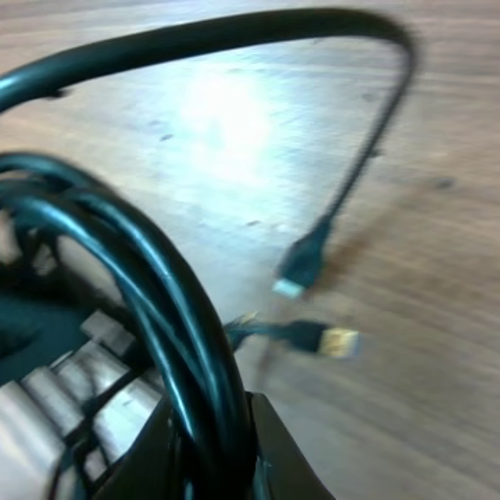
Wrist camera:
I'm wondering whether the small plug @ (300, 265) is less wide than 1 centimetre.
No.
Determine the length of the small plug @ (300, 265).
It measures roughly 5.3 centimetres.
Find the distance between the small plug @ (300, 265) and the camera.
Depth: 26.7 centimetres.
